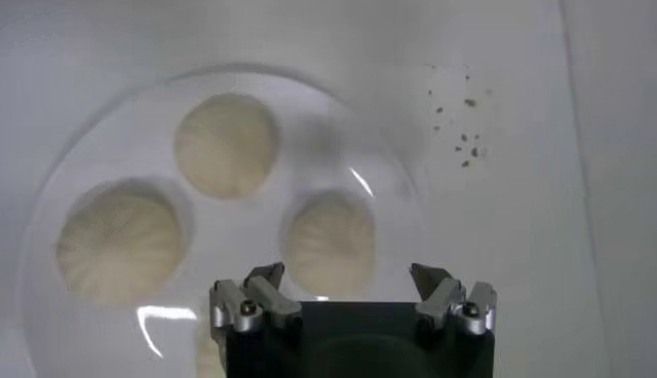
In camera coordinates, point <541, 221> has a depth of 0.387 m.
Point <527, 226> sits 0.381 m from the camera.
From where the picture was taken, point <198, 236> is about 0.289 m away.
